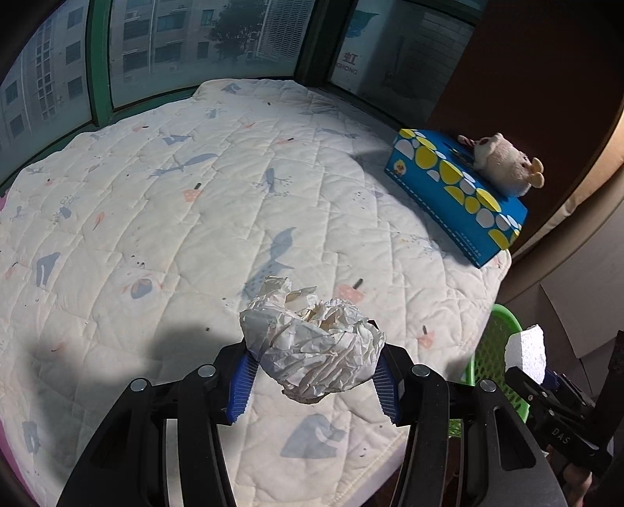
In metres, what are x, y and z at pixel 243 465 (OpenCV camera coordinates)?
(-0.049, 0.144, 0.123)

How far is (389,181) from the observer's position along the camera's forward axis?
352 mm

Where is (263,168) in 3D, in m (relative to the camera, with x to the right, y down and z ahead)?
(-0.065, -0.130, 0.301)

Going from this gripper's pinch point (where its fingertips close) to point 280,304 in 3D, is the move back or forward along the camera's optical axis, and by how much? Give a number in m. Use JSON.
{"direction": "back", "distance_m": 0.036}

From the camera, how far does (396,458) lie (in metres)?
0.147

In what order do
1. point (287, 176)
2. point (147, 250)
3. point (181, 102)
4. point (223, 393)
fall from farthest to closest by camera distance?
1. point (181, 102)
2. point (287, 176)
3. point (147, 250)
4. point (223, 393)

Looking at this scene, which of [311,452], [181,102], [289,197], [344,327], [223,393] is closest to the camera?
[223,393]

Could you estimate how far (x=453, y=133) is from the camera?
1.134ft

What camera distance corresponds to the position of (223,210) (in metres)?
0.246

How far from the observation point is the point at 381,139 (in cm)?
44.9

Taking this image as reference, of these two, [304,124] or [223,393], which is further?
[304,124]

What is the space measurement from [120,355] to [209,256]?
125mm

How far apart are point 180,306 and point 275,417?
0.387 feet

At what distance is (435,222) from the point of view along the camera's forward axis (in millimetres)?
320

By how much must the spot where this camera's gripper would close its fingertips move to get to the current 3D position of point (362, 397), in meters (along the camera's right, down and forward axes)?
(0.042, 0.072, 0.040)

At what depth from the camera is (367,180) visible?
0.337 m

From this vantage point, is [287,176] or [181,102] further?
[181,102]

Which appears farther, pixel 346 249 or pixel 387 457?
pixel 346 249

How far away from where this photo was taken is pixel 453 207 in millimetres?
282

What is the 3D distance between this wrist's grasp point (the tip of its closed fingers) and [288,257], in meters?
0.112

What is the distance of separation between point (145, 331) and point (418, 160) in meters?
0.379

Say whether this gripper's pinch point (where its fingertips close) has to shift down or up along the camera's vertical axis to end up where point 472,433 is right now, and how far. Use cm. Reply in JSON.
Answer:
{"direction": "down", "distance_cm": 2.0}

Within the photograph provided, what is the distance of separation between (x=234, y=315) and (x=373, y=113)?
646mm

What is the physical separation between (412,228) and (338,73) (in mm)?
722

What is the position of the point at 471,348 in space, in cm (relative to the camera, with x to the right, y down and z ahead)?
(18.7, 9.7, 22.4)

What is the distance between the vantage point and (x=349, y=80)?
75.8 cm

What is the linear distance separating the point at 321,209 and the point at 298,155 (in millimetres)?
118
